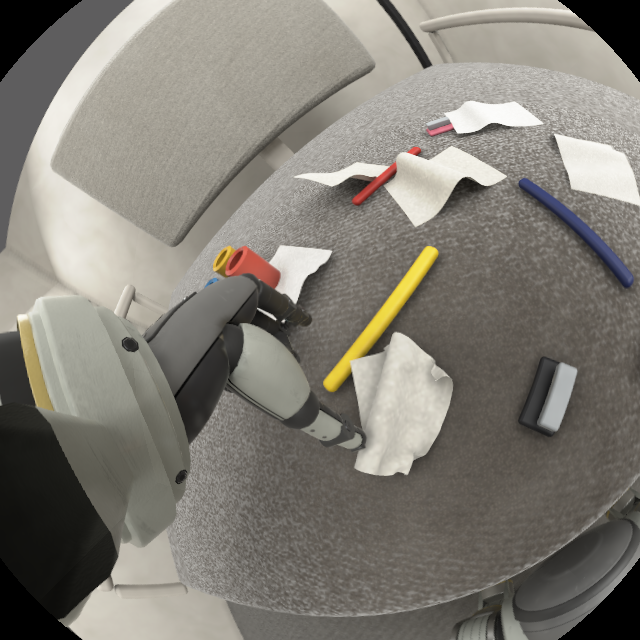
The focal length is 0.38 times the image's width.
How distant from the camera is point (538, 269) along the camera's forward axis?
0.403ft

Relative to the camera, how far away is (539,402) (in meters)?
0.093

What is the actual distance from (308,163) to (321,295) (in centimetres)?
38.6

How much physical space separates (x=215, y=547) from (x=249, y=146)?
49.14 inches

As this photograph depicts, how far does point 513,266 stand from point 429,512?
0.601 feet

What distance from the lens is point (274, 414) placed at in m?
0.084

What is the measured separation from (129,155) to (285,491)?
4.137 feet

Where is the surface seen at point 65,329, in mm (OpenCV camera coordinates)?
(-43, 2, 24)

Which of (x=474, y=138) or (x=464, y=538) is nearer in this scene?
(x=464, y=538)

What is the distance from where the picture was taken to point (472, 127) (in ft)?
0.672

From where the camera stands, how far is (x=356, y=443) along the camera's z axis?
113 mm

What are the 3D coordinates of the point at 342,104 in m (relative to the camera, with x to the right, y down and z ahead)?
(0.166, -1.588, 1.263)

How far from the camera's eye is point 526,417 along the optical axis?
95 mm

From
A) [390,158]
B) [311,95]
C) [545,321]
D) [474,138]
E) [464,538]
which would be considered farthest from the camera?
[311,95]

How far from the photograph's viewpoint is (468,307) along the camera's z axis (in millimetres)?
152

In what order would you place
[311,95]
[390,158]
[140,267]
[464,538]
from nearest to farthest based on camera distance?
1. [464,538]
2. [390,158]
3. [311,95]
4. [140,267]

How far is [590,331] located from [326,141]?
60.7 cm

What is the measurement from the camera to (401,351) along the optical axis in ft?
0.475

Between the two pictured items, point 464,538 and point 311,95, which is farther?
point 311,95

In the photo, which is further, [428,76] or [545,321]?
[428,76]

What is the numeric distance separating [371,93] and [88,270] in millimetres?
2742

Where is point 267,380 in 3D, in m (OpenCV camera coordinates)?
(-0.017, 0.020, 0.076)

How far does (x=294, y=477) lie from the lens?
178 mm
